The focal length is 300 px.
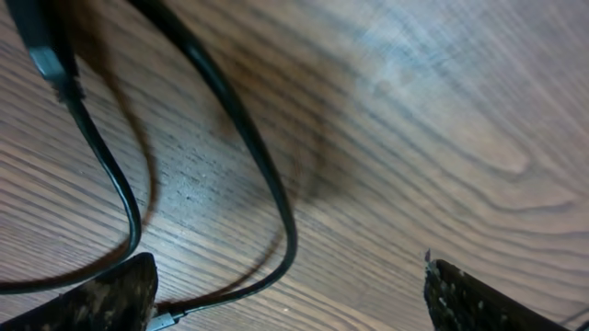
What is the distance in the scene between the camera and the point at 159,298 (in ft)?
0.549

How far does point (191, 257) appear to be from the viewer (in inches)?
6.05

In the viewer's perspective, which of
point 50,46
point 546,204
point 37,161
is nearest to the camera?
point 50,46

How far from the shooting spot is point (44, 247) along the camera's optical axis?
14.7cm

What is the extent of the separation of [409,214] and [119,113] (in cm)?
13.6

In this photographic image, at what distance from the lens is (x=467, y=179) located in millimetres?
138

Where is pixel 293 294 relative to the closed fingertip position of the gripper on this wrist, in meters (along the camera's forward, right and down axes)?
(0.074, 0.000, 0.039)

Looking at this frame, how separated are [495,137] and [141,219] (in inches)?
6.47

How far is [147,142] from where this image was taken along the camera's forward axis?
123 mm

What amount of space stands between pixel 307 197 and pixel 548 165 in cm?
11.1

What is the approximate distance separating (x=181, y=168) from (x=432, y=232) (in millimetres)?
125

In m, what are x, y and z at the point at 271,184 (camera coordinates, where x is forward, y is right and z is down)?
(0.134, -0.011, 0.008)

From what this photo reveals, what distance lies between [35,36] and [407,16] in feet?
0.407

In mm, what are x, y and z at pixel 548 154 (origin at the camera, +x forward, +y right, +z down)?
(133, 114, -5)

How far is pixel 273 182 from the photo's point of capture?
13.3 cm

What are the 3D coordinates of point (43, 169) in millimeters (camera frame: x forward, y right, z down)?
(127, -108, 2)

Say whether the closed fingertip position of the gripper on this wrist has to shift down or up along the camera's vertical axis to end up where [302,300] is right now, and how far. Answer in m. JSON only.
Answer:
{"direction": "down", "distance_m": 0.044}

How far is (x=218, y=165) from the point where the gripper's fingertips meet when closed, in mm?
58

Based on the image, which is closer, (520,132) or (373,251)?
(520,132)

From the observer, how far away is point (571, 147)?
0.132m

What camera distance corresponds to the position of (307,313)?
0.178 meters

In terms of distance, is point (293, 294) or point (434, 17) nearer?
point (434, 17)

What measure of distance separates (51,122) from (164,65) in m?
0.053

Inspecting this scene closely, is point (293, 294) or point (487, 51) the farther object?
point (293, 294)

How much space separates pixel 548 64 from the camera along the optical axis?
11.4 centimetres

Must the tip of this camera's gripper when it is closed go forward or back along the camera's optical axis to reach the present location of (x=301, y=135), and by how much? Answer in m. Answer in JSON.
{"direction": "forward", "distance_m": 0.029}

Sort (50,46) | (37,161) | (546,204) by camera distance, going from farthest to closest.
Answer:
(546,204) > (37,161) > (50,46)
